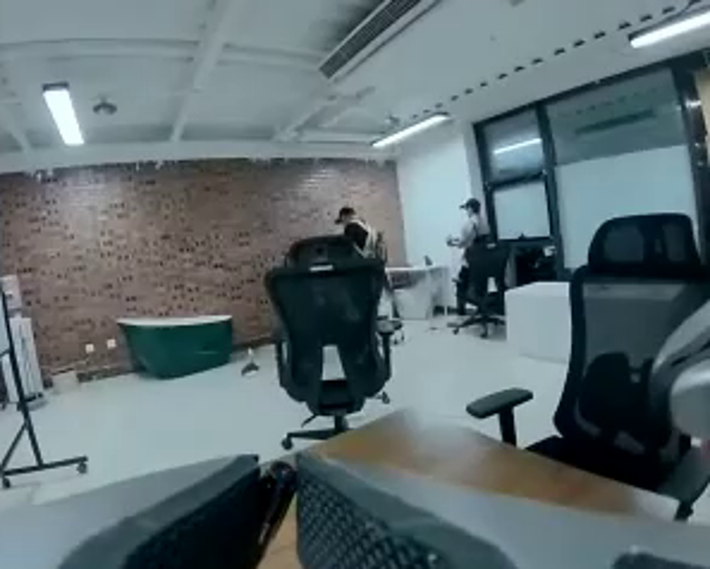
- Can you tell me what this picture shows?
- It shows a bright indoor room with office chairs, a brick-patterned wall and two people in the background.
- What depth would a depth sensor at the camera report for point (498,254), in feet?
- 15 feet
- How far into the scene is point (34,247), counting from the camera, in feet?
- 10 feet
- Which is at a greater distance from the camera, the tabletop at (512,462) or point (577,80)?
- point (577,80)
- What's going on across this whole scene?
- Two people in dark caps are standing at the far side of an office-like room with a pale floor and a brick-patterned wall. Black mesh-backed chairs and a wooden surface are nearer the camera, along with dark, textured gripper parts at the bottom edge. A green tub-shaped object with a pale rim sits by the wall.
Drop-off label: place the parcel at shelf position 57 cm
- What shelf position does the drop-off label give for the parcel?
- 57 cm
